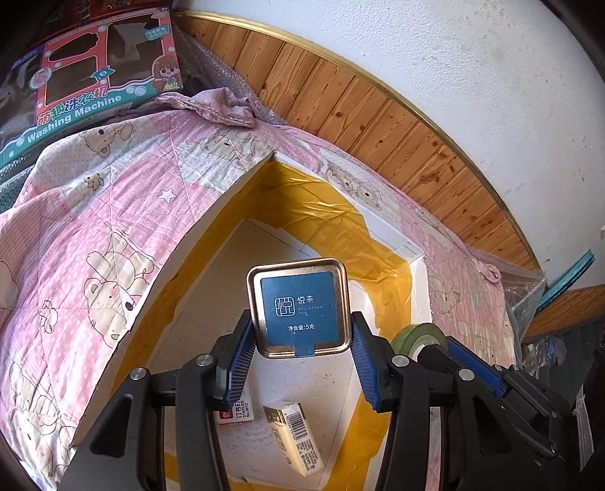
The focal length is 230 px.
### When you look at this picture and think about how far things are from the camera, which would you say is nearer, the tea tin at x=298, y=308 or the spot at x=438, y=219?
the tea tin at x=298, y=308

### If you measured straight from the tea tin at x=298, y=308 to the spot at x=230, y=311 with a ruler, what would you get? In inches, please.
6.4 in

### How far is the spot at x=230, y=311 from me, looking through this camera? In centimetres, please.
24.5 cm

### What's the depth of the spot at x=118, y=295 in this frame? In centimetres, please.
19.0 cm

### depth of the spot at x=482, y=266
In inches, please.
26.9 in

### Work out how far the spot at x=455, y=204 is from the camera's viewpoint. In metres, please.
0.584 m

